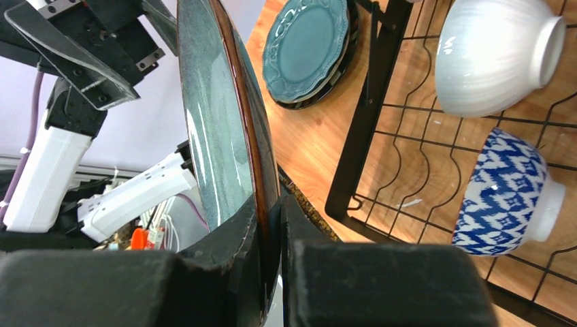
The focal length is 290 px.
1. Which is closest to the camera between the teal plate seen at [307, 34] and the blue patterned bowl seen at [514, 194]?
blue patterned bowl
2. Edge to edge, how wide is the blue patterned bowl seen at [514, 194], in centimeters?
7.0
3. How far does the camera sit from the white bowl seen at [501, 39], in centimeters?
22.0
